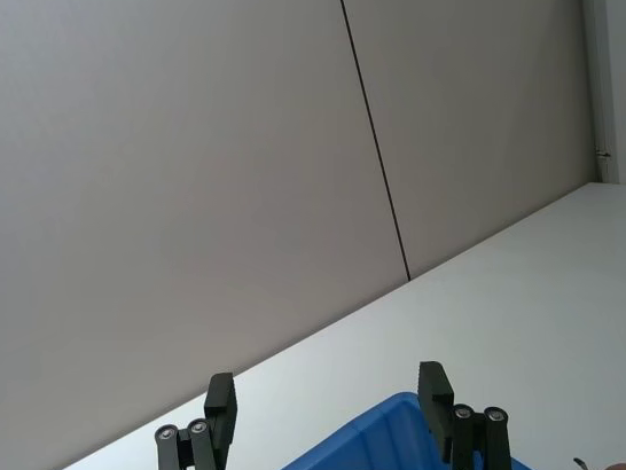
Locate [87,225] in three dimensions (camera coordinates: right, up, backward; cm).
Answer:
(-22.9, 1.0, -45.0)

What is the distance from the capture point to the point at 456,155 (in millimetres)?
674

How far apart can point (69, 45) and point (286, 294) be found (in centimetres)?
35.8

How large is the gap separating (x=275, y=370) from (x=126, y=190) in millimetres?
265

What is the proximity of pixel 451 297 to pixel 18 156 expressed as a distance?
50.9 centimetres

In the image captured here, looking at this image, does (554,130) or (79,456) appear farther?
(554,130)

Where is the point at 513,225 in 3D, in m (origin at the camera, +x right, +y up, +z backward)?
(0.326, 0.016, -0.744)

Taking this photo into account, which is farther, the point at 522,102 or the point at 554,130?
the point at 554,130

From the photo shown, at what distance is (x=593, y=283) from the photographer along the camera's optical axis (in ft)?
1.744

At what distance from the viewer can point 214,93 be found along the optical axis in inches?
19.45

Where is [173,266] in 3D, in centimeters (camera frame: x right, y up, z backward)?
(-15.5, -3.5, -49.9)

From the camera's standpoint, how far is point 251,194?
0.532 meters

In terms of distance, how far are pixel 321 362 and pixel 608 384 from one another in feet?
0.915

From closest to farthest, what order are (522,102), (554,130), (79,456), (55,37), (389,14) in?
(55,37) < (79,456) < (389,14) < (522,102) < (554,130)

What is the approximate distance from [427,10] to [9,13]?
0.490 m

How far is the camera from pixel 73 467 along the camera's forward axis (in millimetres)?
461

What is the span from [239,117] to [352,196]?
182mm

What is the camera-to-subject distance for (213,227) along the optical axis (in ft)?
1.689

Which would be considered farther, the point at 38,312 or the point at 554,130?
the point at 554,130

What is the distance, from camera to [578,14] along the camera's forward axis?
0.749 m

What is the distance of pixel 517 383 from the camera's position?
16.34 inches

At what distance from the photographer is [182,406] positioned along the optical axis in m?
0.515

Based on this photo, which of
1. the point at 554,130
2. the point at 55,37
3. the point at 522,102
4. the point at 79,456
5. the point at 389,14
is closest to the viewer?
the point at 55,37
